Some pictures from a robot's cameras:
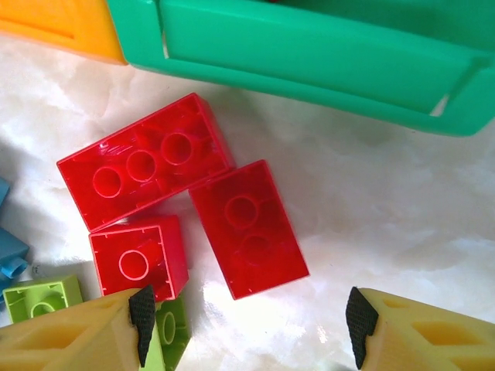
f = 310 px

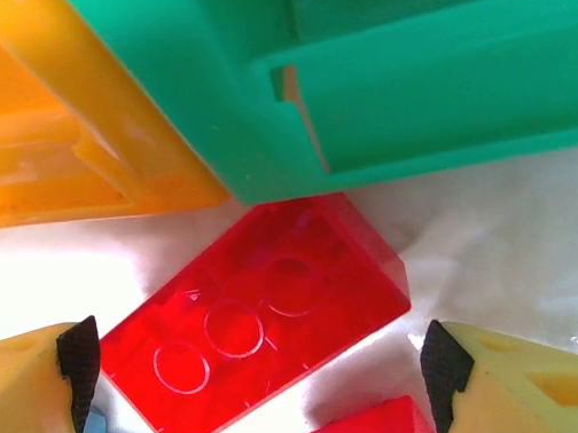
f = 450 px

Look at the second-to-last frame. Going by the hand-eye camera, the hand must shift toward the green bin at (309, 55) up.
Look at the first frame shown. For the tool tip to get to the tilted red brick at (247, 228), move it 0 millimeters to the left, 7 millimeters up and 31 millimeters forward.
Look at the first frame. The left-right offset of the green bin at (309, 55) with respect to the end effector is 18 millimeters to the right.
